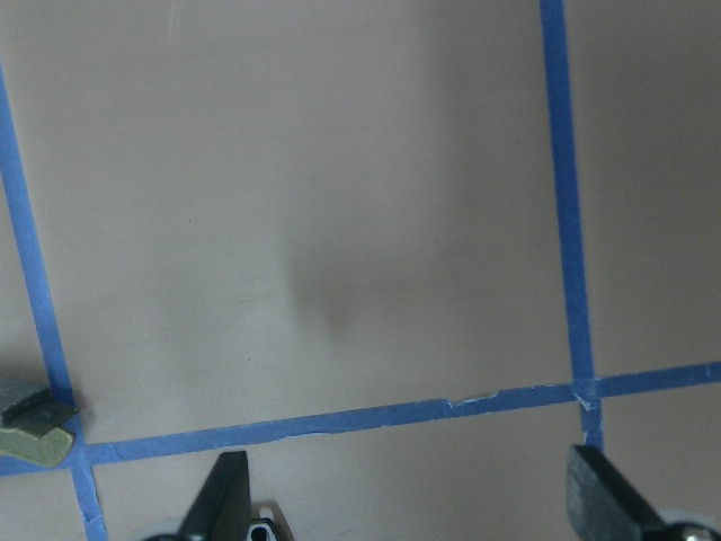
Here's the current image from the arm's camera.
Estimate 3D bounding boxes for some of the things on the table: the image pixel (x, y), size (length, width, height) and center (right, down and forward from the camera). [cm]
black metal part: [41, 418]; [1.5, 0.5, 2.8]; [-13.7, 6.4, 22.9] cm

